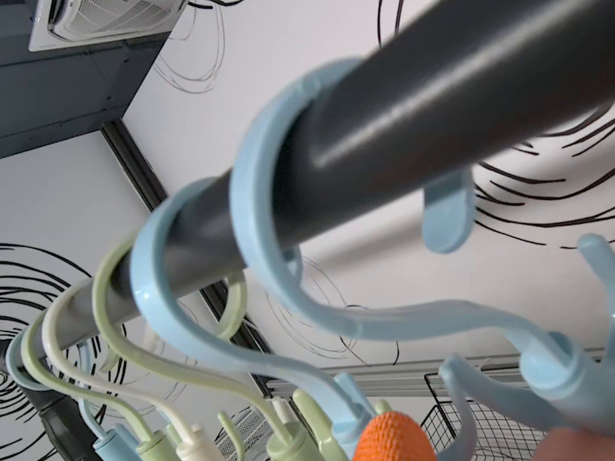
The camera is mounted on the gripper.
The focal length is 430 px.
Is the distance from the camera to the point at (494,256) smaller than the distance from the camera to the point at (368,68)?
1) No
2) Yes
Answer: 1)
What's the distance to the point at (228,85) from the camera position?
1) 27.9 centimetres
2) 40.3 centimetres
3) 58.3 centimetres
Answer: 3)
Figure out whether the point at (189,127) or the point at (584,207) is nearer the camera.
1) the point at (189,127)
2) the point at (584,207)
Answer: 2)
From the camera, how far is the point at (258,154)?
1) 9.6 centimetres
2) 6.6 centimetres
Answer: 2)
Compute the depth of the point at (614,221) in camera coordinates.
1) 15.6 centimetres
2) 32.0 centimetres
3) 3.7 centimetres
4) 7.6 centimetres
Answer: 2)
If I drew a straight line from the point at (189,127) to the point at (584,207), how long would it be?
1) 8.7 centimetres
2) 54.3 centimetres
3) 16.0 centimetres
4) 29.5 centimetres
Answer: 2)
